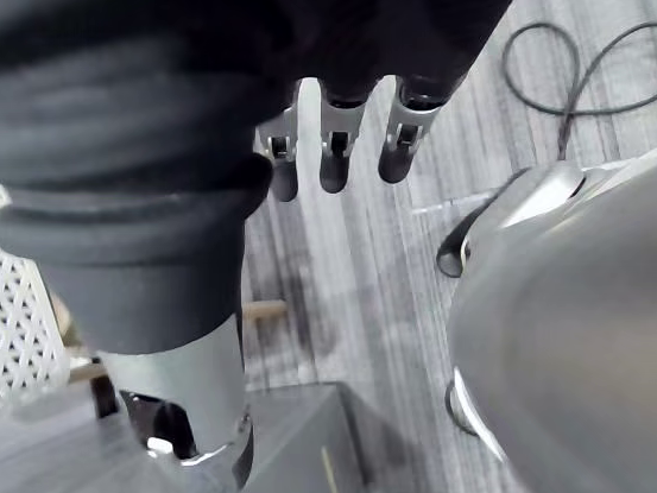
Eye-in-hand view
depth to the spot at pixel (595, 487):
4.0 inches
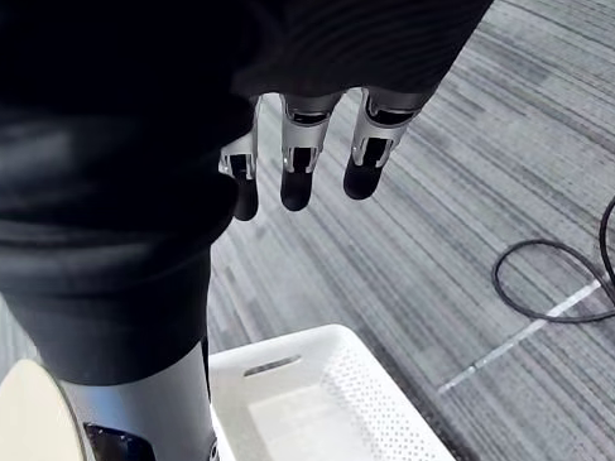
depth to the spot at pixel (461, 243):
23.3 inches
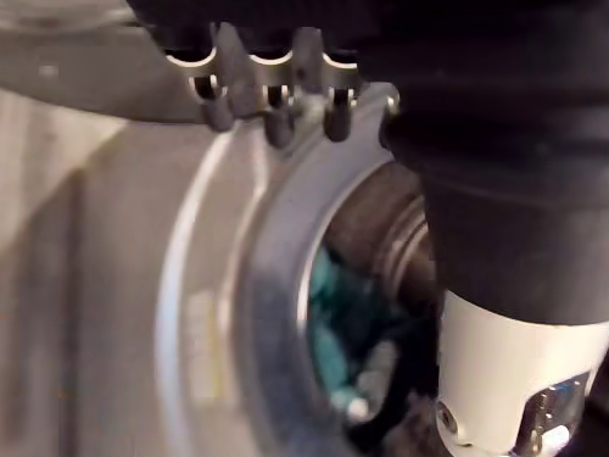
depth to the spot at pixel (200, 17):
3.8 inches
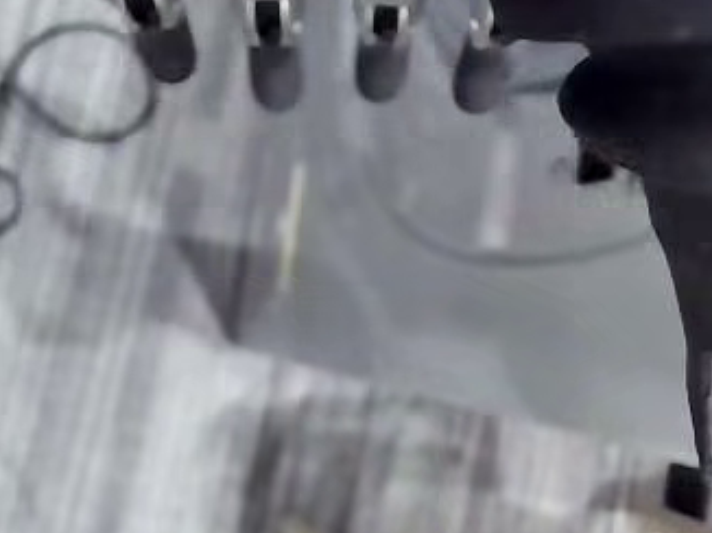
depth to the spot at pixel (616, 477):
29.1 inches
